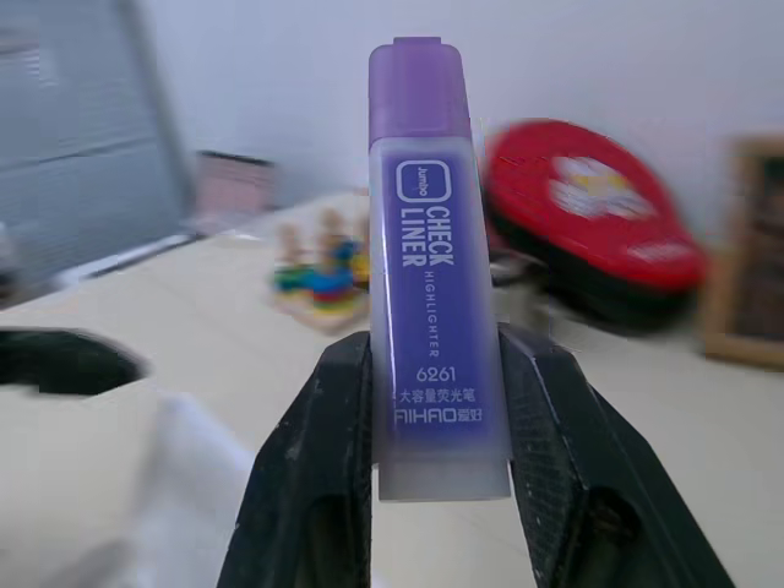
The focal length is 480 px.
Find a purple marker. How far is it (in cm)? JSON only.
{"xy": [431, 294], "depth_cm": 9.3}
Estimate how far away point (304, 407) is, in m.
0.072
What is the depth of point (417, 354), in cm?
8.8
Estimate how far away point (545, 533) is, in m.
0.067
